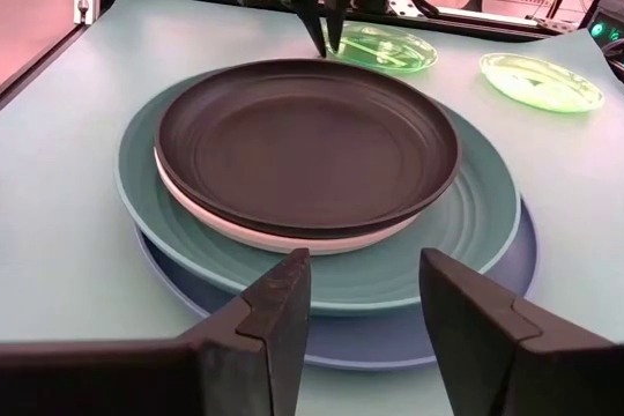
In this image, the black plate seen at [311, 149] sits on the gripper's left.
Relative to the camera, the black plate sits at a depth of 0.271 m.
